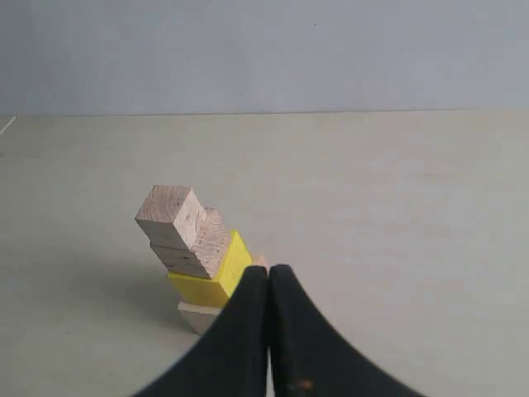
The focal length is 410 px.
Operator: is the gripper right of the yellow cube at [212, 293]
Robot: yep
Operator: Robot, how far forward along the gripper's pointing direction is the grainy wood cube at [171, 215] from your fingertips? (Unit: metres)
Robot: roughly 0.200m
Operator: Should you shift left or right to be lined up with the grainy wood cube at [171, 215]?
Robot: left
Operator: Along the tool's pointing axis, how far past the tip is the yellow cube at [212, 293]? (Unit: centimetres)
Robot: roughly 24.1cm
